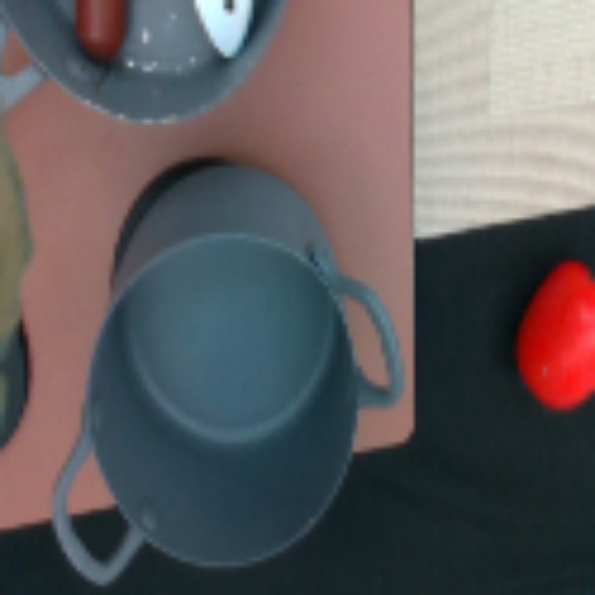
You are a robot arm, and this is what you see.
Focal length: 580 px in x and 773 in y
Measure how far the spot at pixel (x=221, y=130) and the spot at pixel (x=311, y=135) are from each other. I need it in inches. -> 1.7 inches
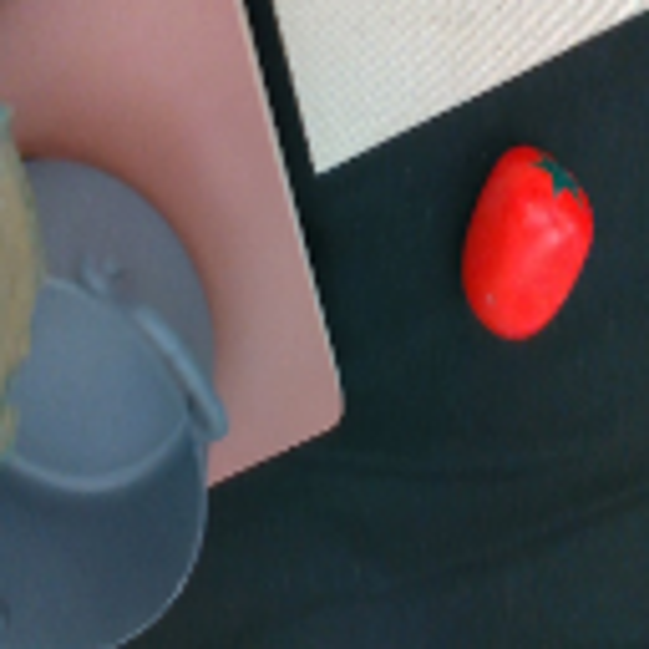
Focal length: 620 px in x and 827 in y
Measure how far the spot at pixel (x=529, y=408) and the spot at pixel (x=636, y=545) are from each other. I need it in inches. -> 4.3 inches
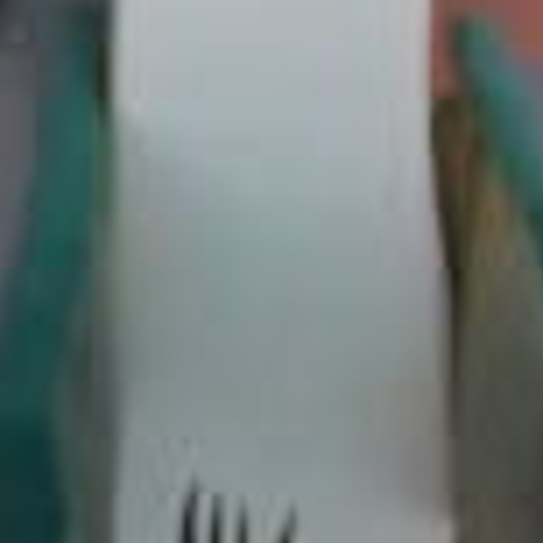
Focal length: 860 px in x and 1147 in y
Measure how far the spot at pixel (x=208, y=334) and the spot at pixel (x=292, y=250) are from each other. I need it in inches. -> 0.4 inches
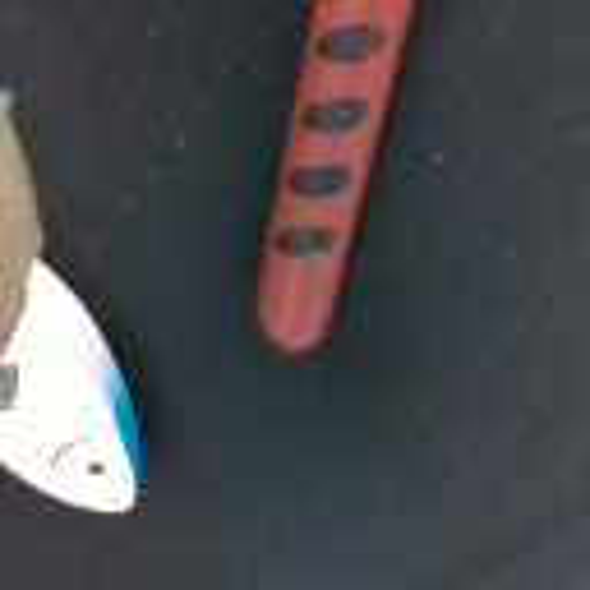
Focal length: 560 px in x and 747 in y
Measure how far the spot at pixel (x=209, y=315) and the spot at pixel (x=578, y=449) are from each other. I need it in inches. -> 4.7 inches
